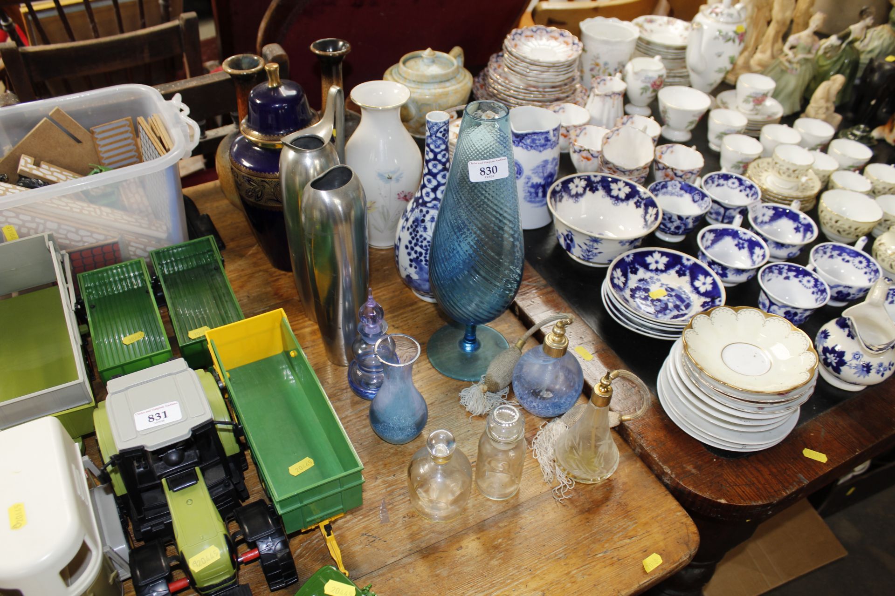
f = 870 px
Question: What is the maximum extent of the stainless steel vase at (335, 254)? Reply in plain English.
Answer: It's 234 mm long.

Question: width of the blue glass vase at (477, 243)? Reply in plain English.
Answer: 104 mm, roughly.

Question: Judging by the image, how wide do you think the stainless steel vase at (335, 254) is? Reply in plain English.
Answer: My estimate is 72 mm.

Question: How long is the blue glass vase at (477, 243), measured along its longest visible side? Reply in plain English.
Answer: About 329 mm, I think.

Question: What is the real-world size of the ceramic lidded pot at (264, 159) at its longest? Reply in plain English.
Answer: Probably 253 mm.

